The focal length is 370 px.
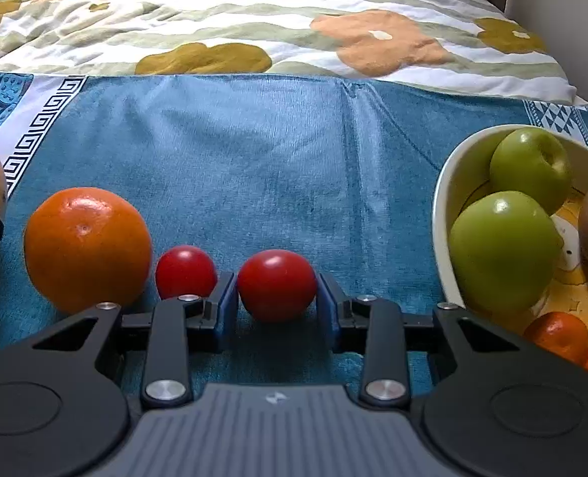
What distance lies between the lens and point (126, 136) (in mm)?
236

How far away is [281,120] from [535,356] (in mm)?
220

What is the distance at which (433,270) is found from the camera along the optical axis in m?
0.186

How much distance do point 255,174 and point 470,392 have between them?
0.184 m

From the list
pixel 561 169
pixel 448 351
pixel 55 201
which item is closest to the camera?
pixel 448 351

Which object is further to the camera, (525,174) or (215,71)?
(215,71)

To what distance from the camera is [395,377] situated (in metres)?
0.066

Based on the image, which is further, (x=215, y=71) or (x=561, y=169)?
(x=215, y=71)

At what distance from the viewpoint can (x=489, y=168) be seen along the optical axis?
0.198 meters

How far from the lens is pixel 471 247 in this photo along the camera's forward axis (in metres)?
0.149

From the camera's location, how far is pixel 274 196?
21.2 cm

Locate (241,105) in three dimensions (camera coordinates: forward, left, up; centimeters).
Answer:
(25.5, 3.7, 9.5)

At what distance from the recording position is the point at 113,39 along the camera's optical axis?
68.6 centimetres

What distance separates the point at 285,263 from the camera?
0.454 ft

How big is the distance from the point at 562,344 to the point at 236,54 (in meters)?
0.663

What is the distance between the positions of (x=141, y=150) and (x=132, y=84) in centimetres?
8.8

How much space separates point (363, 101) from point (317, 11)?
2.075ft

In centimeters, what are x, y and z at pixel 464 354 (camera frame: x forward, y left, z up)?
(7.0, -3.5, -2.5)

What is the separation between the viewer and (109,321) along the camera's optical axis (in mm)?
82

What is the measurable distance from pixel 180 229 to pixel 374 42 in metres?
0.653

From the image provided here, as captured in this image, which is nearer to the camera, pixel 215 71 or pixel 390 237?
pixel 390 237

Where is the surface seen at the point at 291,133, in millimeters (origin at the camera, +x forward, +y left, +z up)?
(241, 1, 69)

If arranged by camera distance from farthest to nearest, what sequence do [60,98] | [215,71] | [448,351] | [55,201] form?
1. [215,71]
2. [60,98]
3. [55,201]
4. [448,351]
